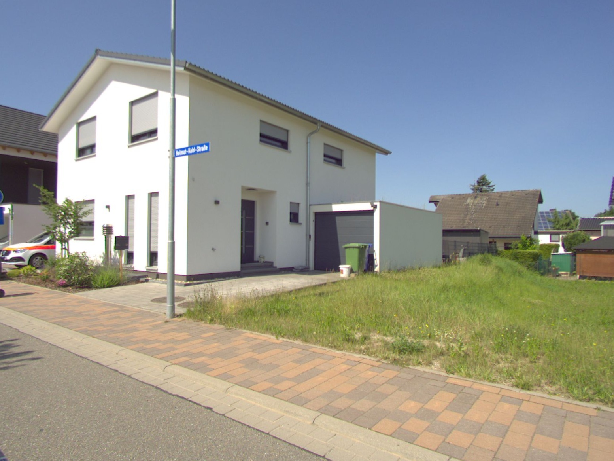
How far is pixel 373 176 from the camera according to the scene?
20.2 meters

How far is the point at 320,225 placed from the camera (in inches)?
605

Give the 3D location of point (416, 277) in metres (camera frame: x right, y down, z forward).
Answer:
(3.49, 1.46, 12.94)

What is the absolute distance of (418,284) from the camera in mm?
11857

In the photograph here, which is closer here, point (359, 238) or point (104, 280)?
point (104, 280)

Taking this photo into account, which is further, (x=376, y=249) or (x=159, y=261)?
(x=376, y=249)

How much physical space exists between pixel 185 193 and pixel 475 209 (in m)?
49.8

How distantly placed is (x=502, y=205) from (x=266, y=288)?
1946 inches

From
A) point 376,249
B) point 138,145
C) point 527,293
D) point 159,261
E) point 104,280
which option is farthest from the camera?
point 527,293

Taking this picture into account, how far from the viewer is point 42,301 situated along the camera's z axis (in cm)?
841

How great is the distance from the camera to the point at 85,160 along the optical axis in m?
14.3

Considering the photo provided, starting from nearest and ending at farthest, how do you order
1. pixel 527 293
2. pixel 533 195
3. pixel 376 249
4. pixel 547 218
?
pixel 376 249
pixel 527 293
pixel 533 195
pixel 547 218

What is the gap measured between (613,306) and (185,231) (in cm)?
1595

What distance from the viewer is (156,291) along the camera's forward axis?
32.0 ft

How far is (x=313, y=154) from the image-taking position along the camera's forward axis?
623 inches

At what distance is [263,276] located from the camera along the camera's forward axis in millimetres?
12885

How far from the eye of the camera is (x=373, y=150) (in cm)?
2005

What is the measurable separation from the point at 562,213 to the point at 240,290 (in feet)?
274

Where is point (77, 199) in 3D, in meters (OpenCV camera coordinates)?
(-8.86, -1.17, 14.64)

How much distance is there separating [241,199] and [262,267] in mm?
2509

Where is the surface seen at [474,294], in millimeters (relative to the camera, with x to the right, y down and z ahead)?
(5152, 1916, 12635)

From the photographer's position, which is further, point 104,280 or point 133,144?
point 133,144

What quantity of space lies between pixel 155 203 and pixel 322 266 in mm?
6633
